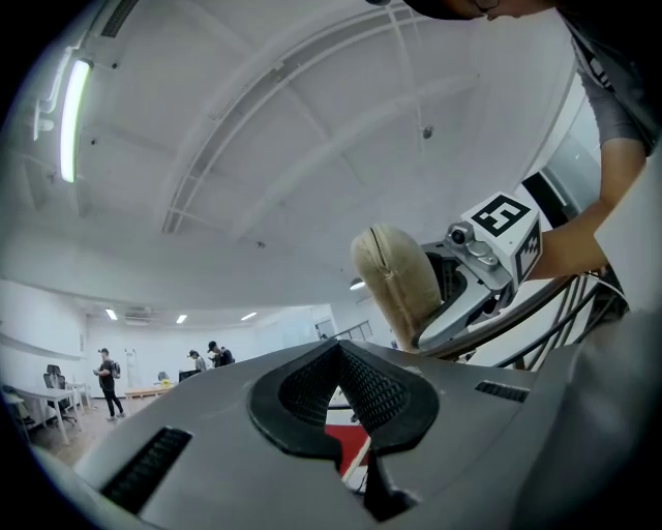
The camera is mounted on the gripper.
Identify whichever of the point at column 261, row 197 and the pouch at column 397, row 280 lies farther from the camera. Tell me briefly. Answer: The point at column 261, row 197 sits farther back.
From the point at column 273, row 236, how far is the pouch at column 397, row 280? Tell me briefly. Answer: Estimated: 13.5 feet.
what is distance of the point at column 372, row 190 to the camera
Tell me briefly. Answer: Depth: 11.7 feet.
I'd like to know the distance between the point at column 372, row 190 and the point at column 227, row 337. Tell me briefly. Answer: That's roughly 28.5 feet.
Is it the case that the point at column 245, row 297 lies farther from the camera than the point at column 261, row 271? Reply YES or NO. Answer: NO
which is nearer, the point at column 236, row 258 or the point at column 273, row 236
Tell me briefly. Answer: It looks like the point at column 236, row 258 is nearer.
